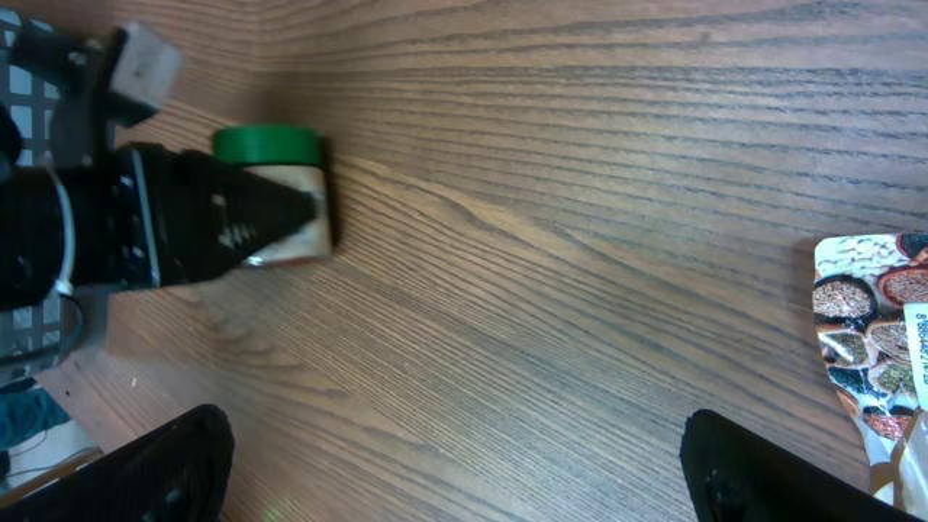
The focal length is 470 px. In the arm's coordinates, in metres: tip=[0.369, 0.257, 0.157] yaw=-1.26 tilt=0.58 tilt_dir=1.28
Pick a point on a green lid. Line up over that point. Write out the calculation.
Green lid: pixel (250, 144)
Where the gripper would land: (616, 296)
Gap right in the picture: about -0.211 m
Gap up in the picture: about 0.082 m
Picture right, in the arm's axes = (cos(yaw), sin(yaw)) = (cos(-1.26), sin(-1.26)) = (0.306, -0.952)
Picture up, in the arm's axes = (-sin(yaw), cos(yaw)) = (0.952, 0.306)
Move = gap right * picture right + gap up * picture up = -0.211 * (0.306, -0.952) + 0.082 * (0.952, 0.306) = (0.013, 0.226) m
Goal = tip + move = (0.369, 0.257) + (0.013, 0.226) = (0.382, 0.483) m
Length of the move = sqrt(0.013^2 + 0.226^2) = 0.226 m
Lined up before moving (within 0.02 m)? 0.226 >= 0.02, so no
